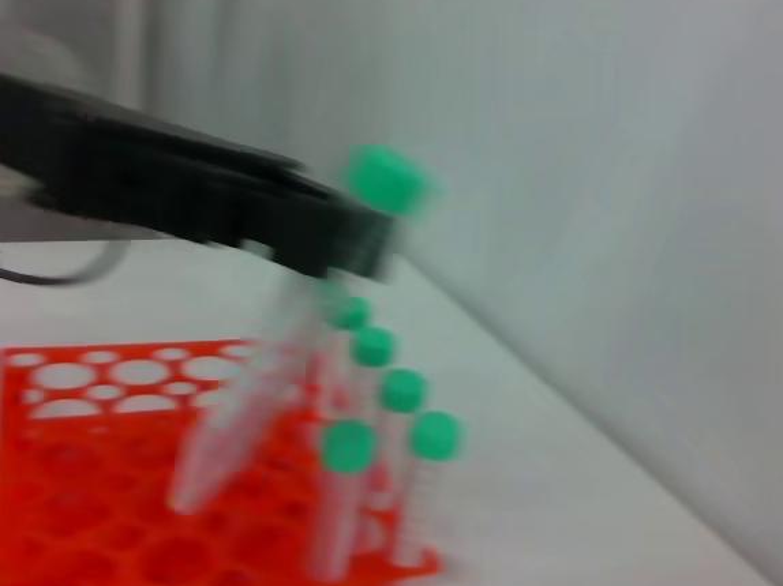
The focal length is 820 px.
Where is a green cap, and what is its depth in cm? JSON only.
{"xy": [347, 442], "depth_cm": 29.9}
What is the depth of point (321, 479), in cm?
30.7
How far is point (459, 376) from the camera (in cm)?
56.5
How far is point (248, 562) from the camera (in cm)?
34.2
